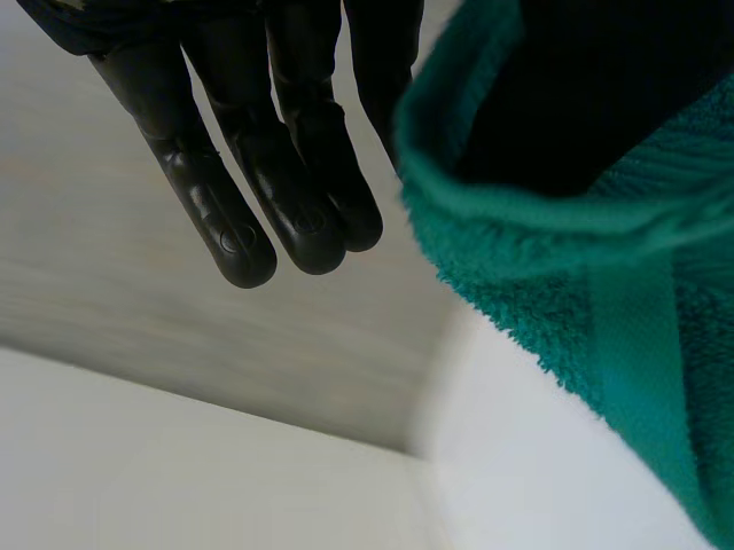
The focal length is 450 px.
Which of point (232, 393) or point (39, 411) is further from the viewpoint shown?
point (232, 393)

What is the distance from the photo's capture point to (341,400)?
2.116ft

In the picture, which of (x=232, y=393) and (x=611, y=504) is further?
(x=232, y=393)

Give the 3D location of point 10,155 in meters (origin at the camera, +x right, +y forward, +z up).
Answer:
(-0.417, 0.521, 0.145)

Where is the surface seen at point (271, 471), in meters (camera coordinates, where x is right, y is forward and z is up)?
(-0.110, 0.509, -0.219)

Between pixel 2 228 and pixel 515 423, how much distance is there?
2.030 ft

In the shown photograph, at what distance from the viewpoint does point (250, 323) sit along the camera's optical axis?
0.60 m

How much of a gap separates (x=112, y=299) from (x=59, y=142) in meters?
0.20

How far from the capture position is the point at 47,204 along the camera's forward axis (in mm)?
537

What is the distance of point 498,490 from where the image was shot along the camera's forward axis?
406mm

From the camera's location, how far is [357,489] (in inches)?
20.76

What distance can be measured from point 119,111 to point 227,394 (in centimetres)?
38.3

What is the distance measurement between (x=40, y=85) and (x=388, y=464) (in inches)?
24.76

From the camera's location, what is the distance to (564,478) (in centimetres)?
33.2

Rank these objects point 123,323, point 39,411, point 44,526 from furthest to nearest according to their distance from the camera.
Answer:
point 123,323 → point 39,411 → point 44,526

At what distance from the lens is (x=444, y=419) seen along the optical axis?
0.56 metres

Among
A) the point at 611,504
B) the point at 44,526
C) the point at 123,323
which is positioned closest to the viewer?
the point at 611,504

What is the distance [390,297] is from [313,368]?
0.15 meters

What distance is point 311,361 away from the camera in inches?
24.66

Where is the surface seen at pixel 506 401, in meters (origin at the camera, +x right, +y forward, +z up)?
(0.135, 0.437, -0.120)

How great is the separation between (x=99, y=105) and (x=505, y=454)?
0.58 m

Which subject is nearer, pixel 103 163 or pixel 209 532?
pixel 209 532

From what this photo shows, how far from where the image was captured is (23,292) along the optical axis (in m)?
0.56
